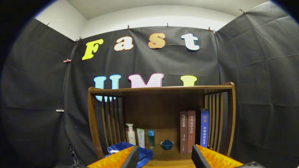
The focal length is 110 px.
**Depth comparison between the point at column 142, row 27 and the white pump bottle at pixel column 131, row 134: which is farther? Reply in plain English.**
Between the point at column 142, row 27 and the white pump bottle at pixel column 131, row 134, the one lying at greater depth is the point at column 142, row 27.

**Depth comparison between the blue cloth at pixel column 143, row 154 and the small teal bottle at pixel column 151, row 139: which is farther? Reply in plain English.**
Between the blue cloth at pixel column 143, row 154 and the small teal bottle at pixel column 151, row 139, the one lying at greater depth is the small teal bottle.

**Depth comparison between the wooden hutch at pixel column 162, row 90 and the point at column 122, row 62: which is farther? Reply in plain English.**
Between the wooden hutch at pixel column 162, row 90 and the point at column 122, row 62, the one lying at greater depth is the point at column 122, row 62.

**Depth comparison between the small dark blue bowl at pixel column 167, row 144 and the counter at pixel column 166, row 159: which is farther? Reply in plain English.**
Between the small dark blue bowl at pixel column 167, row 144 and the counter at pixel column 166, row 159, the one lying at greater depth is the small dark blue bowl.

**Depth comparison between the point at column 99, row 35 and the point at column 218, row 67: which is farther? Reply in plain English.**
Between the point at column 99, row 35 and the point at column 218, row 67, the one lying at greater depth is the point at column 99, row 35.

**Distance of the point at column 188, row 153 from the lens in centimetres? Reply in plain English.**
The z-distance from the camera to the point at column 188, row 153 is 45.0 cm.

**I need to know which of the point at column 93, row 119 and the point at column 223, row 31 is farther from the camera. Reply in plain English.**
When the point at column 93, row 119 and the point at column 223, row 31 are compared by camera distance, the farther is the point at column 223, row 31.

